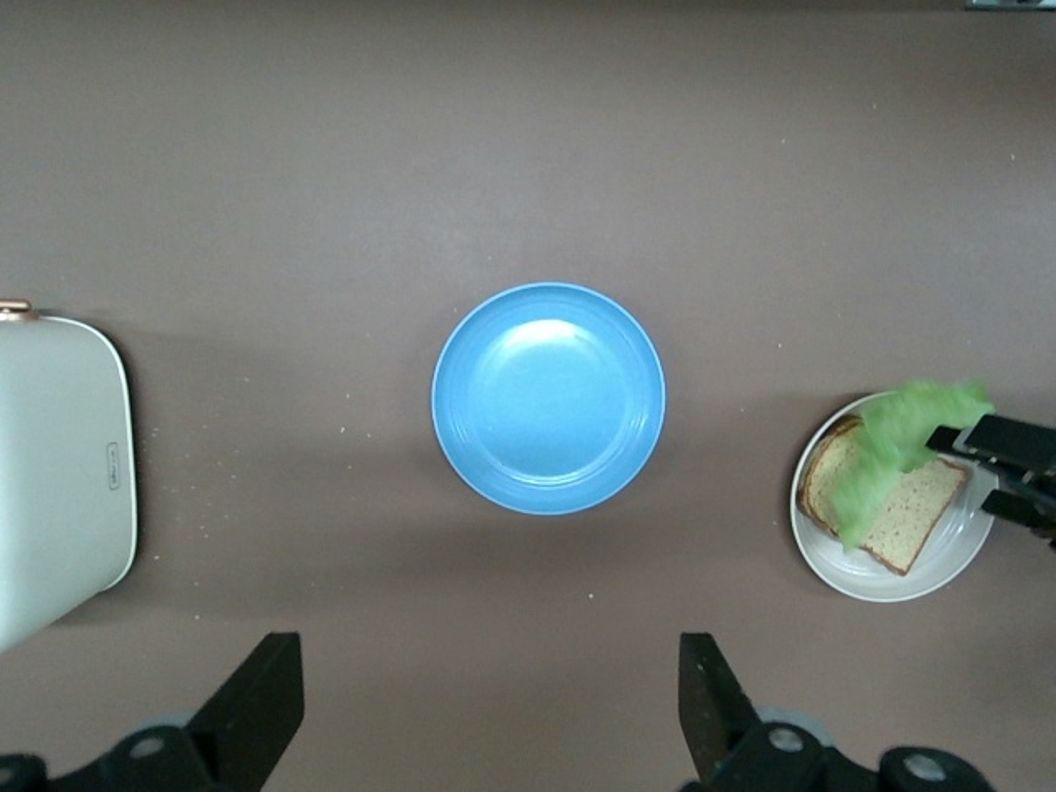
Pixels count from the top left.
(1) will need to grip the blue plate, how wide is it
In millimeters, please.
Solution: about 199mm
(2) i need the depth for the blue plate
In millimeters, please.
Solution: about 558mm
(3) How far from the toaster at x=68, y=474 is the blue plate at x=548, y=383 in millimeters?
Solution: about 366mm
